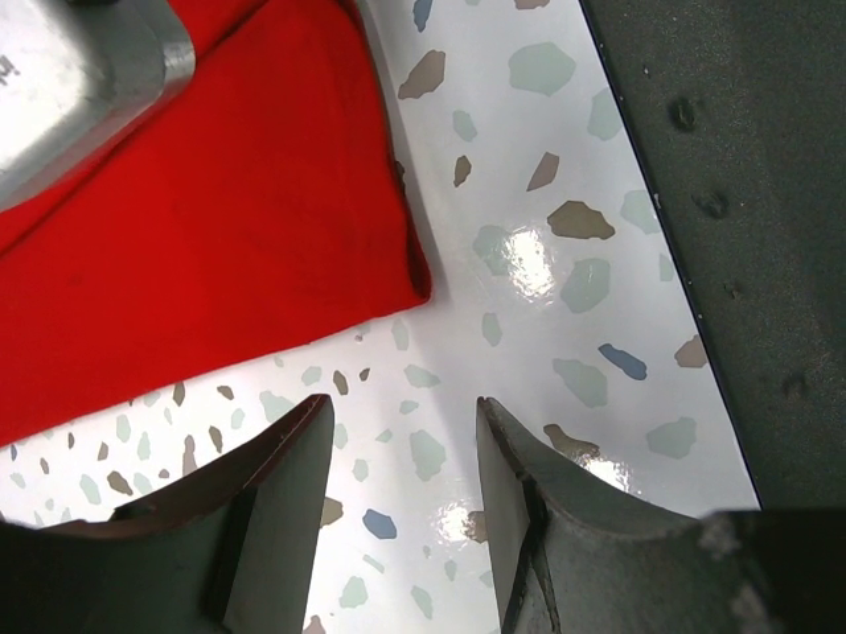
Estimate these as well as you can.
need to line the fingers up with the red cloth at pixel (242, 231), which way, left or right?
left
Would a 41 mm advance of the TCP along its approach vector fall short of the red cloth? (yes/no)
yes
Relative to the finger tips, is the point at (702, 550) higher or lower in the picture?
lower
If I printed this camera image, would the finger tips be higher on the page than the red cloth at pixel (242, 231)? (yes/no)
no
